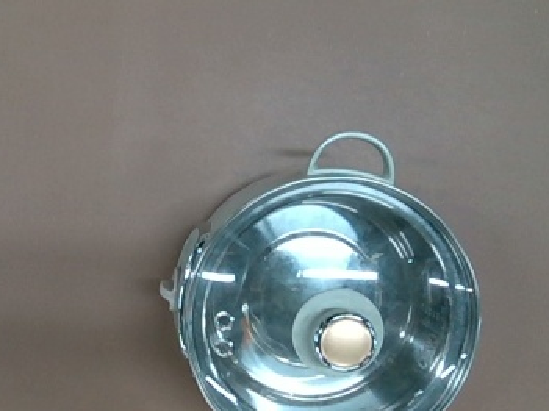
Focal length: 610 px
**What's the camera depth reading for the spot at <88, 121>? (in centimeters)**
Around 59.9 cm.

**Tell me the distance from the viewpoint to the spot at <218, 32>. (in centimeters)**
It's roughly 61.0 cm from the lens.

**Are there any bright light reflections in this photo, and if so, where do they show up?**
Yes, on the glass lid

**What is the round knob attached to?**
The knob is on top of the clear lid covering the pot.

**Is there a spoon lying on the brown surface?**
No, there is no spoon on the brown surface.

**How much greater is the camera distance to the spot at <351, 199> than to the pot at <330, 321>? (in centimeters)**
Estimated 8.0 cm.

